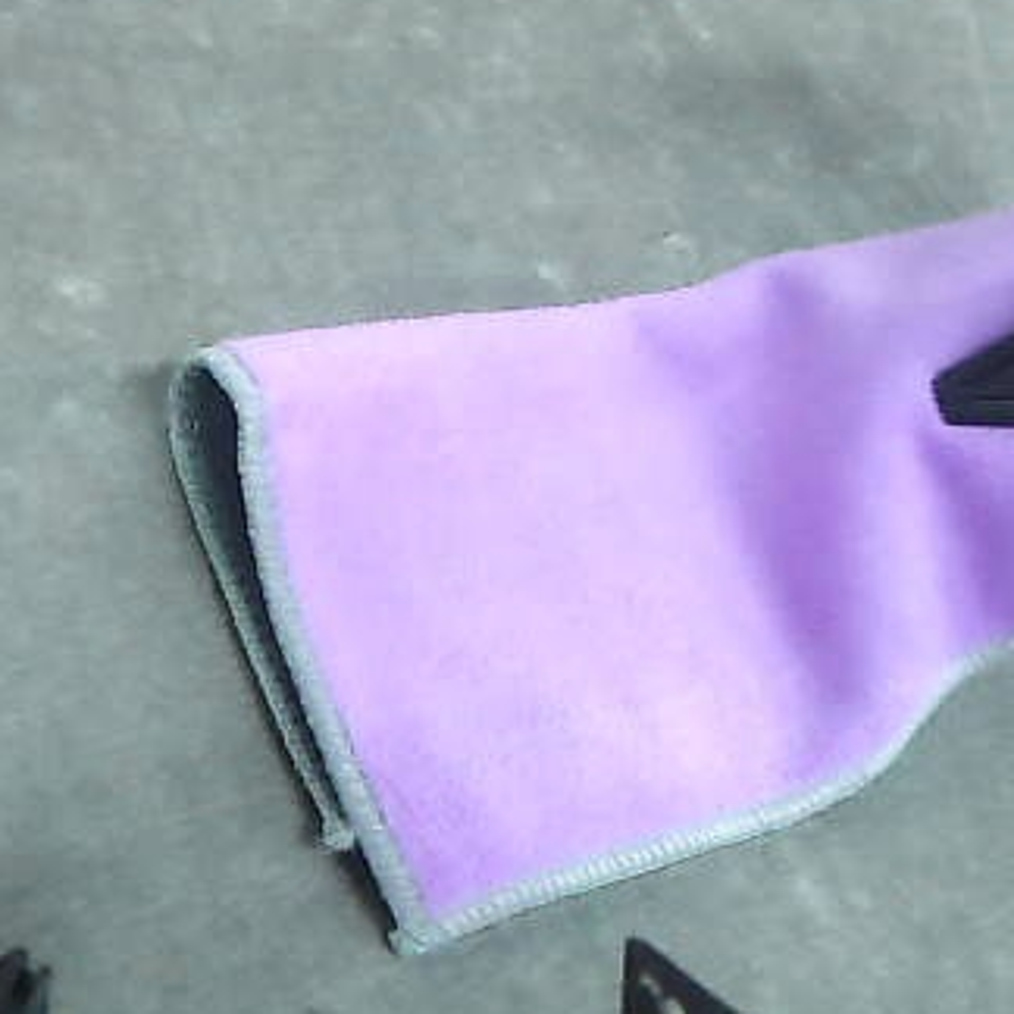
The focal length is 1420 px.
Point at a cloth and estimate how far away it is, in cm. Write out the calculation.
Pixel: (605, 583)
Edges: (621, 298), (802, 815)
Size in pixels = sqrt((802 - 621)**2 + (815 - 298)**2) = 548 px
True size ~ 13.2 cm
Distance = focal length * true size / size in pixels = 1420 * 13.2 / 548 = 34.2 cm
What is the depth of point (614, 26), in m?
0.43
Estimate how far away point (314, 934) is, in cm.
26.6
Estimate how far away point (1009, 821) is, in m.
0.35
